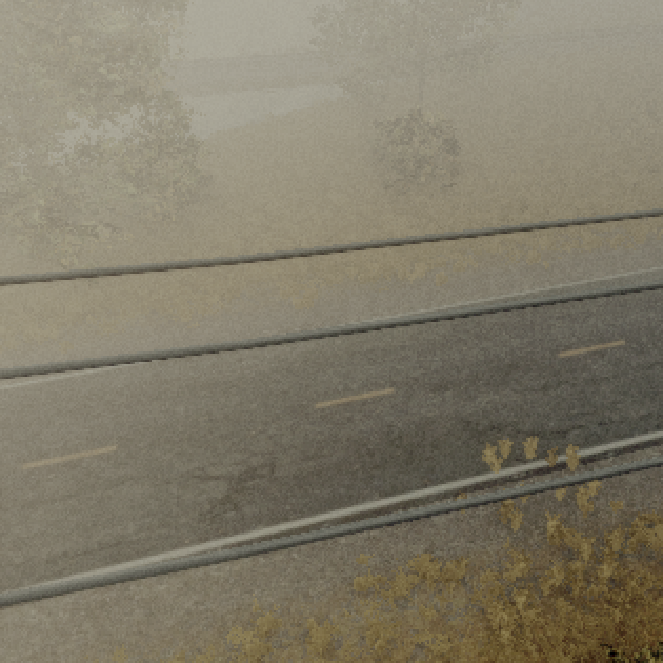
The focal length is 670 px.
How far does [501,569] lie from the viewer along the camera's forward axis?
598 inches

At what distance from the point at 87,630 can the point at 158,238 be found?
16293 millimetres

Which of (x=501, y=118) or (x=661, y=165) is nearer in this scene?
(x=661, y=165)

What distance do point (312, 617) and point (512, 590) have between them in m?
4.28

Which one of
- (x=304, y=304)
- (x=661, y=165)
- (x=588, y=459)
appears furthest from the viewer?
(x=661, y=165)

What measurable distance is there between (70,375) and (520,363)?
535 inches

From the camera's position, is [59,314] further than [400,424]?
Yes

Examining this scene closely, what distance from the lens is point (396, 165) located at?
29.9 meters

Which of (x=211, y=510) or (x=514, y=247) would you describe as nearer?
(x=211, y=510)

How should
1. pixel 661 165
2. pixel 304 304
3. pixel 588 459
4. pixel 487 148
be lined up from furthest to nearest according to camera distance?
pixel 487 148 > pixel 661 165 > pixel 304 304 > pixel 588 459

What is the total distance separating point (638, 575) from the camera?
45.5ft

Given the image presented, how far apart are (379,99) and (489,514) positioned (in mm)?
26889

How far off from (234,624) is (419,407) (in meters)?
6.94

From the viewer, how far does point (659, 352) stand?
1929 centimetres

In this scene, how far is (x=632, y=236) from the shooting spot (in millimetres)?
25021

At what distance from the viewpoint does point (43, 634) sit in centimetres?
1610

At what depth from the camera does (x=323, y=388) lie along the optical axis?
20.3 meters

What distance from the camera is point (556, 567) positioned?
14.1m

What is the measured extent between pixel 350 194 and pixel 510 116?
502 inches
